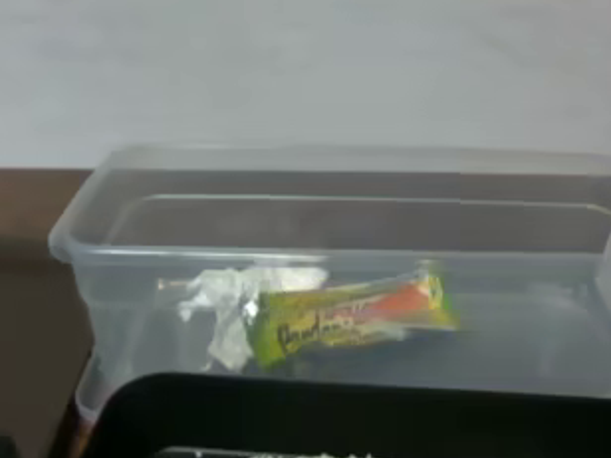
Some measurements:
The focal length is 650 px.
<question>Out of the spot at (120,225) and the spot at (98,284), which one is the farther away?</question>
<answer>The spot at (120,225)</answer>
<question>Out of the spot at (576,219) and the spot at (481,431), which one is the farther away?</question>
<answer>The spot at (576,219)</answer>
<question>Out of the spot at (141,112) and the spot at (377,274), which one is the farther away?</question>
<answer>The spot at (141,112)</answer>
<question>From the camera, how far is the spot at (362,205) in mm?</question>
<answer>406 mm</answer>
